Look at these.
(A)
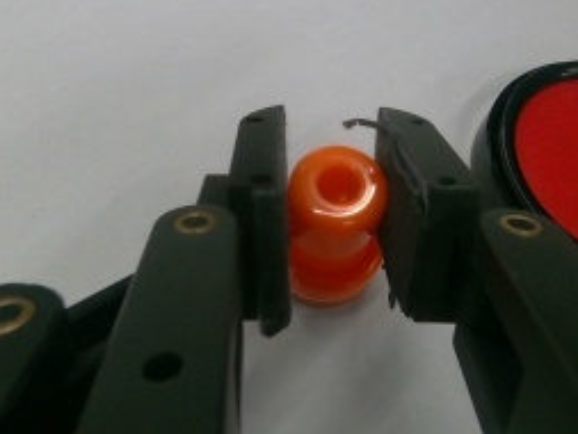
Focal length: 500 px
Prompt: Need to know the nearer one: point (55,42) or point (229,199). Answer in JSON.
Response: {"estimate": "point (229,199)"}

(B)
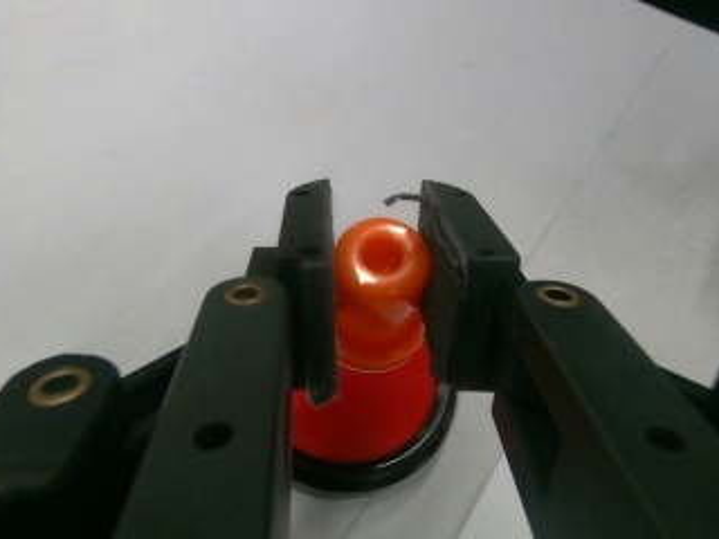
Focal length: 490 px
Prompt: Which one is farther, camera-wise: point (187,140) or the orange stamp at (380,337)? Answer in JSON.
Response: {"estimate": "point (187,140)"}

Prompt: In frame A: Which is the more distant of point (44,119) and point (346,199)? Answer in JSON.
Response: {"estimate": "point (44,119)"}

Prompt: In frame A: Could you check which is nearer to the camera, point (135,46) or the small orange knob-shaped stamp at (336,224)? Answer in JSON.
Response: {"estimate": "small orange knob-shaped stamp at (336,224)"}

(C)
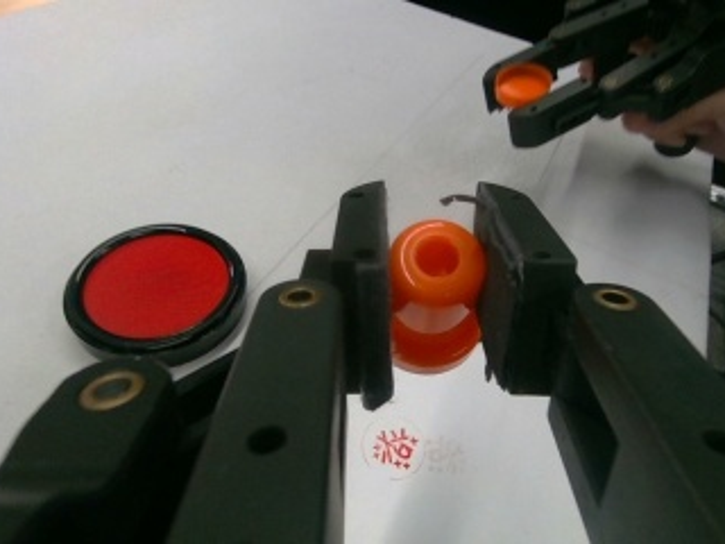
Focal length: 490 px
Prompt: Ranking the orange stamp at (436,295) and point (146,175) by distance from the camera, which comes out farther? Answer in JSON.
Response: {"estimate": "point (146,175)"}

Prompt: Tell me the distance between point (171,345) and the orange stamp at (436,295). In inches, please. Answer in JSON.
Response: {"estimate_in": 5.1}

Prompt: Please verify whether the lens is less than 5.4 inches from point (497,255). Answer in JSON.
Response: {"estimate": true}

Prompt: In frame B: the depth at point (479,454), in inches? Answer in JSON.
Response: {"estimate_in": 5.8}

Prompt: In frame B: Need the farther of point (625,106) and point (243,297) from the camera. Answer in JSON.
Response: {"estimate": "point (625,106)"}

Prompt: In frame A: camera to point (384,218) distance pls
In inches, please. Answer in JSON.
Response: {"estimate_in": 3.9}

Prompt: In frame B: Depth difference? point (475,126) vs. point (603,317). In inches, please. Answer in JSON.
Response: {"estimate_in": 6.9}

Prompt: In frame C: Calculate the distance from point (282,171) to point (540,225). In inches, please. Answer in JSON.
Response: {"estimate_in": 8.6}

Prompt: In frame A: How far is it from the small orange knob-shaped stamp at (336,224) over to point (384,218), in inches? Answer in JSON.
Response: {"estimate_in": 0.4}

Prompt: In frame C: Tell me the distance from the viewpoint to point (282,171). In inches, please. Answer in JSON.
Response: {"estimate_in": 11.1}

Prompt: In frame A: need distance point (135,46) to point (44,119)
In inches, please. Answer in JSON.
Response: {"estimate_in": 1.3}

